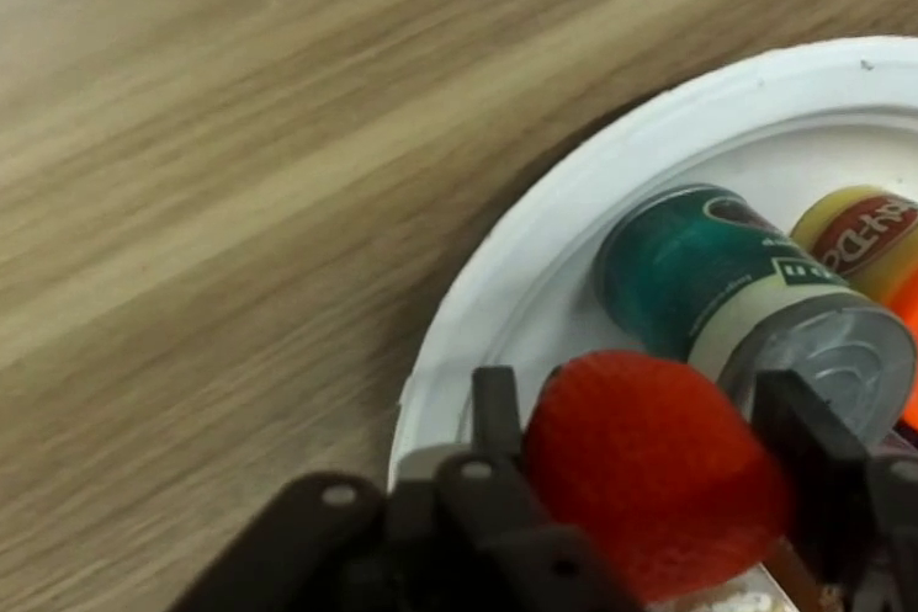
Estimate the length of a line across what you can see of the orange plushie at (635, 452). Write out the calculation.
Real span ~ 4.4 cm
Opposite edges: (553, 373), (752, 565)
Apparent span = sqrt((752 - 553)**2 + (565 - 373)**2) = 277 px
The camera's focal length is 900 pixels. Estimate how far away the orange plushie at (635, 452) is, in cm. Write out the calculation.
Distance from the camera = focal length * real span / apparent span = 900 * 4.4 / 277 = 14.3 cm
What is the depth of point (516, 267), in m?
0.20
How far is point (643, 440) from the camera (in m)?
0.14
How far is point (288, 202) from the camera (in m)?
0.21
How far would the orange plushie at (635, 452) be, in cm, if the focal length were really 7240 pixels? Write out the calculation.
Distance from the camera = focal length * real span / apparent span = 7240 * 4.4 / 277 = 115.0 cm
